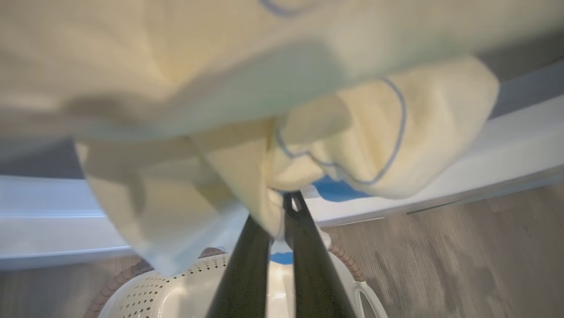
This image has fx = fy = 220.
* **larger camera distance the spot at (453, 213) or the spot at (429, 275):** the spot at (453, 213)
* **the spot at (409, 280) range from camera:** 43.0 cm
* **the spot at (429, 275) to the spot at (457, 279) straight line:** 8.4 cm
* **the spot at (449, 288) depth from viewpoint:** 45.0 cm
